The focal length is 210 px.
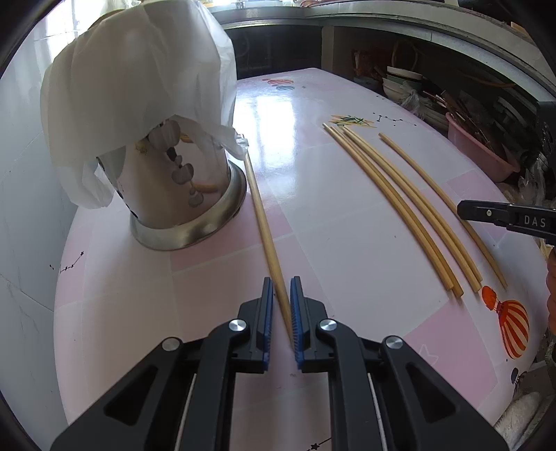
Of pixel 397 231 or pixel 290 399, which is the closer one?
pixel 290 399

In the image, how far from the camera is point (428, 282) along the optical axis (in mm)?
126

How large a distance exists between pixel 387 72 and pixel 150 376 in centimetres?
98.8

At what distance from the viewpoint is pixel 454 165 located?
21.1 centimetres

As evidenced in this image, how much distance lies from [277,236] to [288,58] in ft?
4.996

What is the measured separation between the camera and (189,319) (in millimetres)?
122

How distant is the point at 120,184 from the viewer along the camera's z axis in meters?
0.114

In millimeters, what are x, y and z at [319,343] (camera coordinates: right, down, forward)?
(15, 41, 72)

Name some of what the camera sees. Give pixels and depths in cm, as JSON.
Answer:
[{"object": "steel utensil holder", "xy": [187, 194], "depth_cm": 13.6}, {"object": "white plastic bag", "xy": [139, 90], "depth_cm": 6.3}]

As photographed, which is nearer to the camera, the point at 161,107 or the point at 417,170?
the point at 161,107

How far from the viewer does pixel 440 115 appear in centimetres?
47.1

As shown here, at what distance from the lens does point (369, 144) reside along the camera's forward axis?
223 millimetres

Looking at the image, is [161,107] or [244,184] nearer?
[161,107]

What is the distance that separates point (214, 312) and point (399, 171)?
216 millimetres

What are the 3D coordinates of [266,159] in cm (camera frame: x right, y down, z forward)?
(-1.3, -7.8, 21.4)

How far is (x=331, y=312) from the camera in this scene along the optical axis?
0.122m

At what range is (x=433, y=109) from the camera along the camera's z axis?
0.481 metres

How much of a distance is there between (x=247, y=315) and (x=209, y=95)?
10.8 cm
